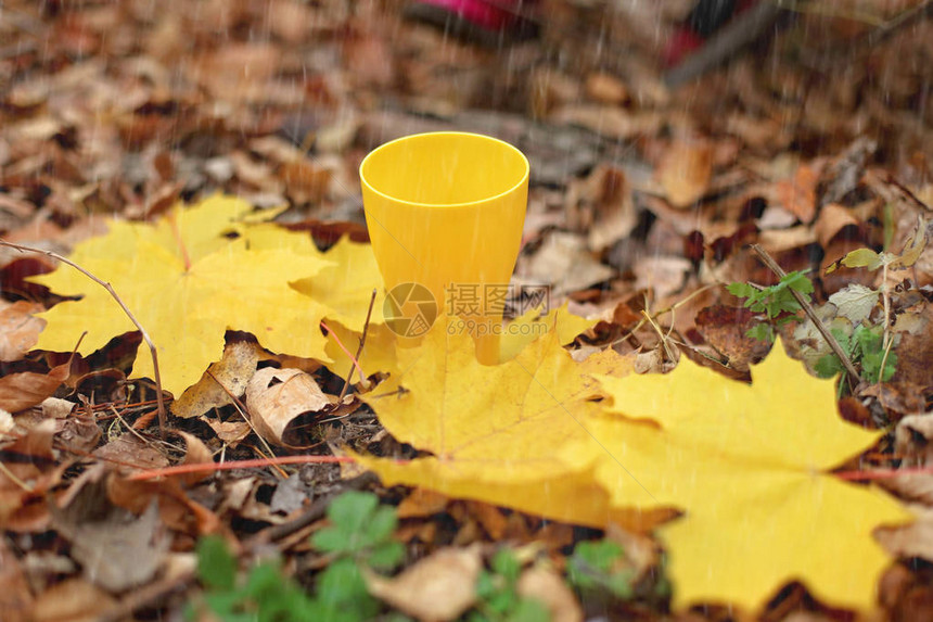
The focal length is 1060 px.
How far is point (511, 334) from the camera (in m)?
0.523
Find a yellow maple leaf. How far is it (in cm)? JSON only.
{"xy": [749, 481], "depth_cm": 38.4}
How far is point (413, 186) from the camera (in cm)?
50.5
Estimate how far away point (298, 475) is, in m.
0.453
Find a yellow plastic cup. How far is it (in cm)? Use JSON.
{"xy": [448, 225], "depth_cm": 44.8}
